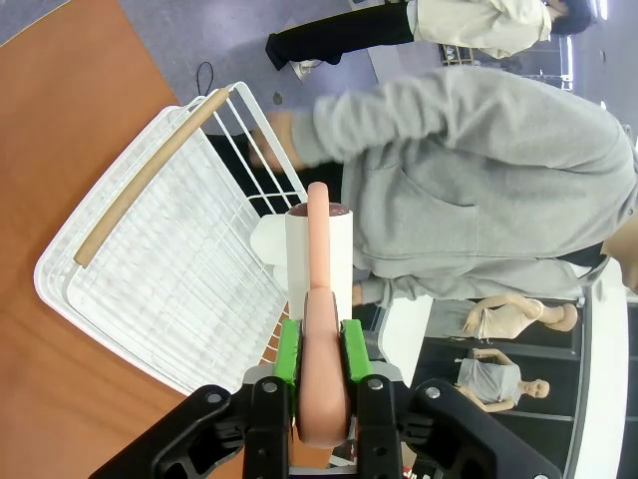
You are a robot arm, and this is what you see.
camera proximity point x=160, y=56 vs the roller at x=319, y=250:
the roller at x=319, y=250
camera proximity the table at x=61, y=109 vs point x=214, y=73:
the table at x=61, y=109
camera proximity point x=140, y=103 vs point x=22, y=277:
point x=22, y=277
camera proximity point x=52, y=126 vs point x=574, y=456:
point x=52, y=126
point x=321, y=370 distance to camera:
12.2 cm
distance the roller at x=319, y=250 to the table at x=61, y=109:
36.1 cm
